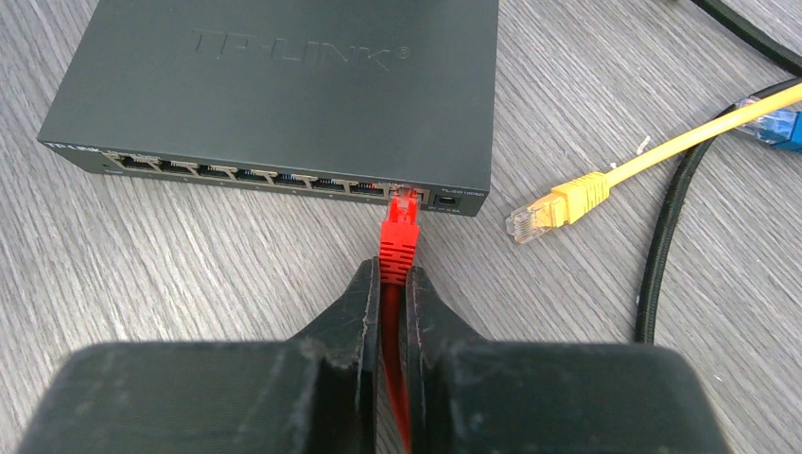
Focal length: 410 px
What's the actual width across the yellow plug at 575,198? (Unit: millimetres)
=> To fit around the yellow plug at 575,198, the fingers should spread 14 mm.
